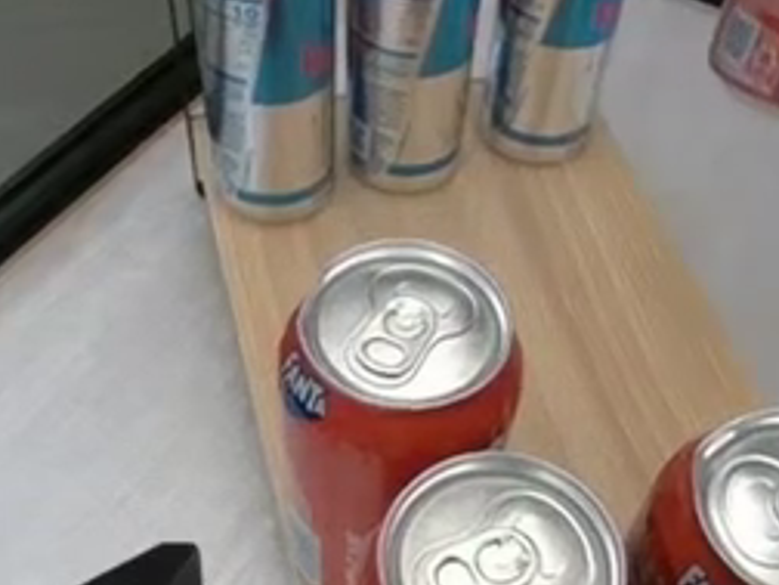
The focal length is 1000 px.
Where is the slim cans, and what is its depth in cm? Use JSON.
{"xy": [418, 4], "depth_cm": 36.9}
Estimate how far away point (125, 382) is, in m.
0.433
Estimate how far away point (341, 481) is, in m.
0.257
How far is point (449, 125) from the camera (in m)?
0.426
